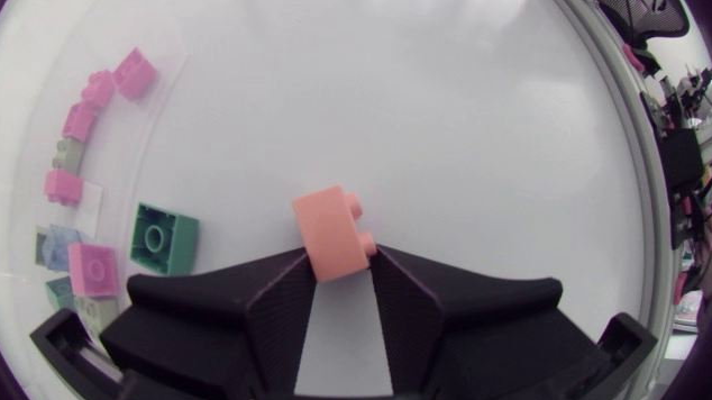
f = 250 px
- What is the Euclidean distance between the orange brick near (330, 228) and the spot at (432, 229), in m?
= 0.056
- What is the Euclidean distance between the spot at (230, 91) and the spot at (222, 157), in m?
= 0.045
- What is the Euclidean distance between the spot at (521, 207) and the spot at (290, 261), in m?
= 0.126
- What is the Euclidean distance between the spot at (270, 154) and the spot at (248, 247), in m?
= 0.049
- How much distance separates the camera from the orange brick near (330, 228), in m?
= 0.089
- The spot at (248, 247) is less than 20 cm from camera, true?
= Yes.
